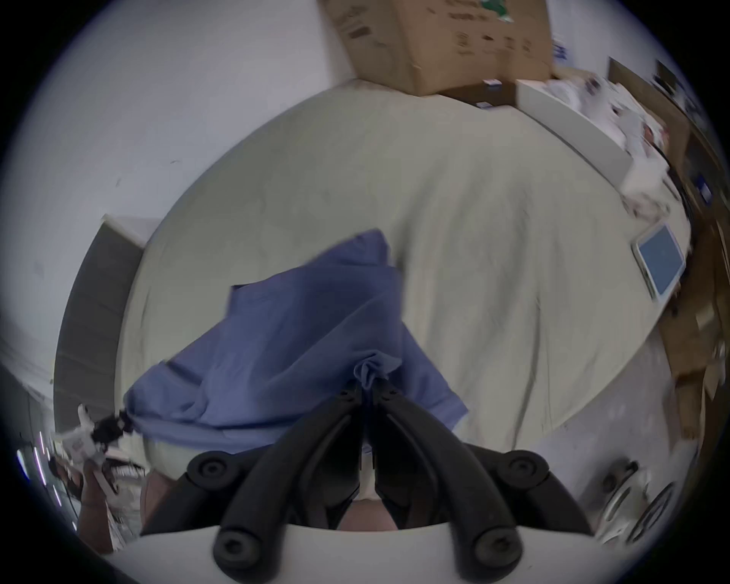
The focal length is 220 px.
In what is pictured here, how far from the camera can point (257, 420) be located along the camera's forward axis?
0.155 meters

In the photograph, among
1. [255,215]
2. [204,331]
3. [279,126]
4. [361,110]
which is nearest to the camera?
[204,331]

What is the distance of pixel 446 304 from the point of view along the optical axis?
167mm

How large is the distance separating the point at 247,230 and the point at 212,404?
0.254 metres

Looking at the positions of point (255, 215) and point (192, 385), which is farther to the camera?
point (255, 215)

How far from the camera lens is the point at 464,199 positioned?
7.82 inches

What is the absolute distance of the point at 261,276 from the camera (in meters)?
0.247

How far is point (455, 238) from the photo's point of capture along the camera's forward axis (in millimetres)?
187

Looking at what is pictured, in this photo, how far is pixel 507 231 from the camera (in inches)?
6.73

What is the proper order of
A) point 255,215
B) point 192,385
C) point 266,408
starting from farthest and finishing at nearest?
point 255,215, point 192,385, point 266,408

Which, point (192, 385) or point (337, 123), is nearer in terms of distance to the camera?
point (192, 385)

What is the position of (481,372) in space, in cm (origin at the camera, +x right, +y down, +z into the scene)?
(8.7, 6.0, 13.9)

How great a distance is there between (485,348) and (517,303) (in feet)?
0.153

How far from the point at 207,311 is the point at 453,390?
32.7 cm

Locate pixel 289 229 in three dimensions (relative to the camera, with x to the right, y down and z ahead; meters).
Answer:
(-0.098, -0.081, 0.263)

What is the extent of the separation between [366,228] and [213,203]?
45.3 cm

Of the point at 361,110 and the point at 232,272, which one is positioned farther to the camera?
the point at 361,110

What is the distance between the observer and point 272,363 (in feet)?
0.564

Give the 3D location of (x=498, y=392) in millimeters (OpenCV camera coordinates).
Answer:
(99, 74, 130)

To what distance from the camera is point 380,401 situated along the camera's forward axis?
0.270ft

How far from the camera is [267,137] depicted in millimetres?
491

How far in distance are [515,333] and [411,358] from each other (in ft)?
0.279

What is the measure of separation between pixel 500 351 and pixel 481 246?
0.094 m
